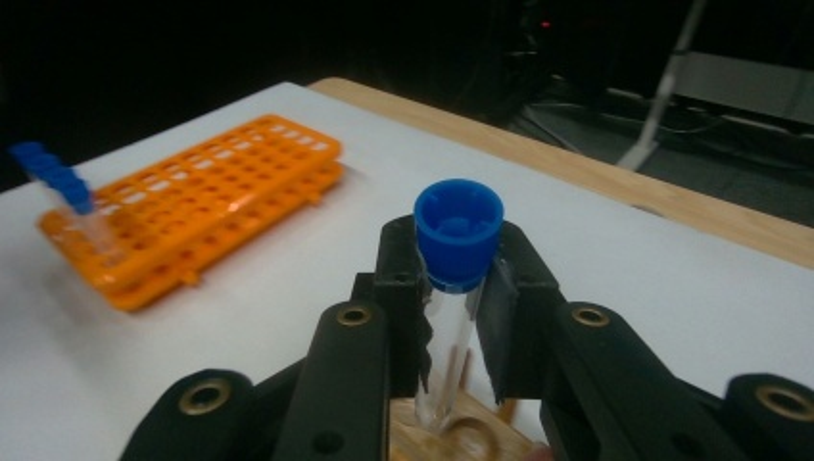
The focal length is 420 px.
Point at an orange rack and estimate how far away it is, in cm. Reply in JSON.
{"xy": [196, 204], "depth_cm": 35.1}
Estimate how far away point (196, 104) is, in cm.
116.6
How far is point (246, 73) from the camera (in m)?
1.28
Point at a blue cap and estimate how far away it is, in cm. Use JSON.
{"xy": [459, 206], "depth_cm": 7.4}
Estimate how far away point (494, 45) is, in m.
1.51
